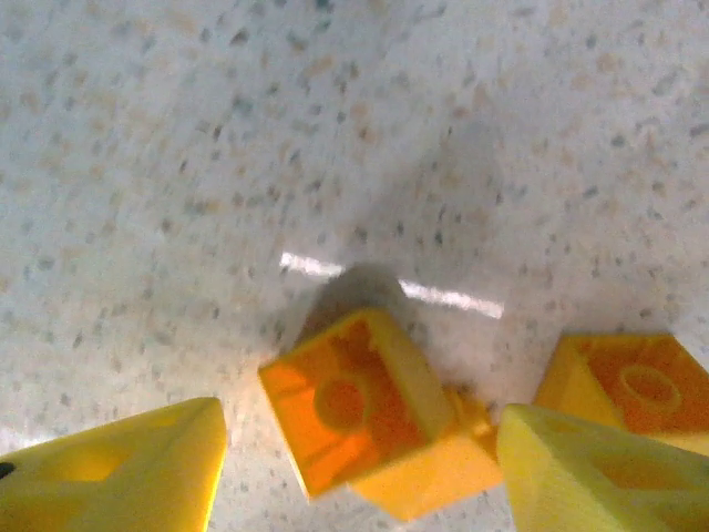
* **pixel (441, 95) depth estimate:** 3 inches
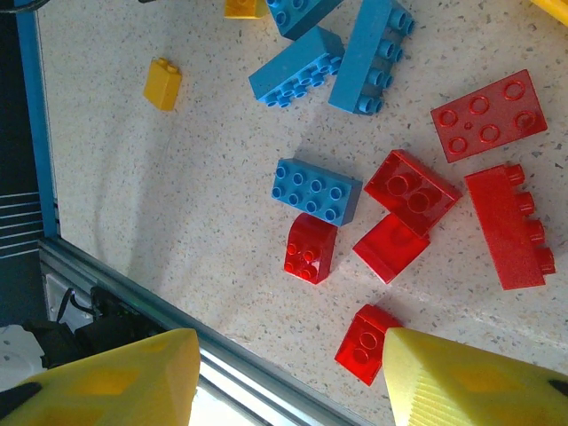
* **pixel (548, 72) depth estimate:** 7 inches
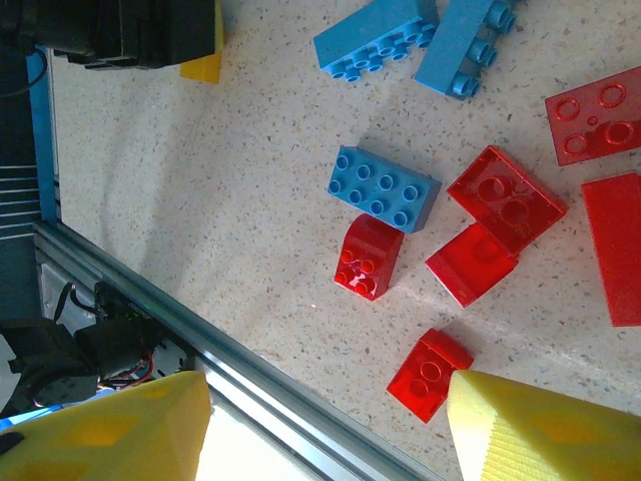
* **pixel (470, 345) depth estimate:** 9 inches
